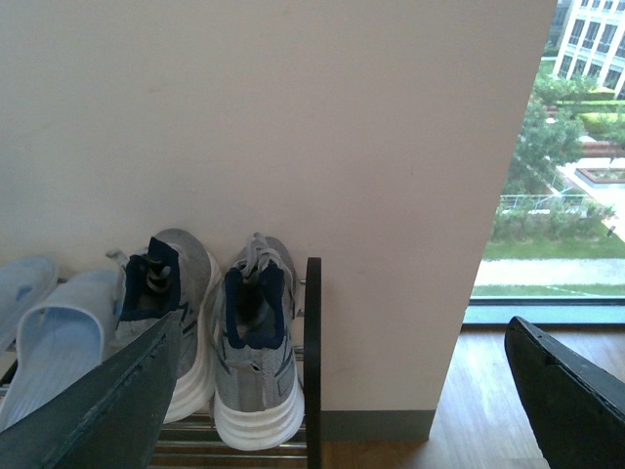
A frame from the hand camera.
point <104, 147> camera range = 20 inches.
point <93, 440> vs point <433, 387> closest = Point <93, 440>.
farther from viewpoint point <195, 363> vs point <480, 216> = Point <480, 216>.
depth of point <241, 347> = 15 inches.
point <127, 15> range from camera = 17 inches.
